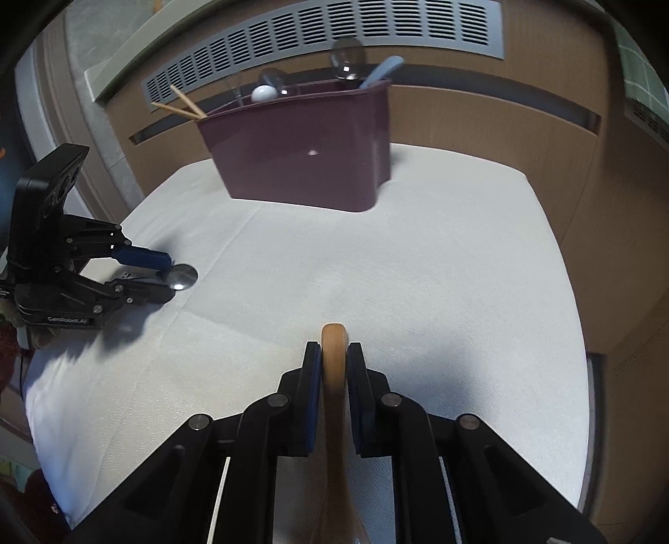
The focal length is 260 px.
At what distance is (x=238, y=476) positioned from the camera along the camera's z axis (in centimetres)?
4.6

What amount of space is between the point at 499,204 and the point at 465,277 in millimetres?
110

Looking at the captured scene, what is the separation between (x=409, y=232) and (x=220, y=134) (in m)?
0.196

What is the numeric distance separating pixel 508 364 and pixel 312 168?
7.77 inches

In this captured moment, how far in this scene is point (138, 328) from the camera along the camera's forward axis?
169mm

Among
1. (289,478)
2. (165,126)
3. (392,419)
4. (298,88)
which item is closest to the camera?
(392,419)

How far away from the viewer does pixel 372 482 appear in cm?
9.1

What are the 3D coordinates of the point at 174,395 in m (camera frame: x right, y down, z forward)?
(-0.101, 0.071, 0.131)

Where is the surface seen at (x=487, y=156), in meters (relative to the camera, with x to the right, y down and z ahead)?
(0.197, -0.161, 0.254)

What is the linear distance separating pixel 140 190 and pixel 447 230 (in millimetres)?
741

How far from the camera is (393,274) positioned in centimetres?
16.6

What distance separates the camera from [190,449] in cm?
5.3

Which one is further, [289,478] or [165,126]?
[165,126]

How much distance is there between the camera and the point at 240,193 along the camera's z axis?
0.854 ft

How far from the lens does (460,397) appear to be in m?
0.110

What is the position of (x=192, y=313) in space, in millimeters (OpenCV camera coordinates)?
(-104, 22, 171)

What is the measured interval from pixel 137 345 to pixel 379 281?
0.193 metres

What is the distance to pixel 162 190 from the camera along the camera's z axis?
1.186 feet

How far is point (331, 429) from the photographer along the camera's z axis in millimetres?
107

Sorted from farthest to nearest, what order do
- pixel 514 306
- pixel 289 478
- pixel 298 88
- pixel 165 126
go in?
1. pixel 165 126
2. pixel 298 88
3. pixel 514 306
4. pixel 289 478

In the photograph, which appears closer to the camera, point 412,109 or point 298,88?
point 298,88

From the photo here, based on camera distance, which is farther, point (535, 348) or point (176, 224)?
point (176, 224)

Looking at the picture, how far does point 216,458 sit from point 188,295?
0.153 meters
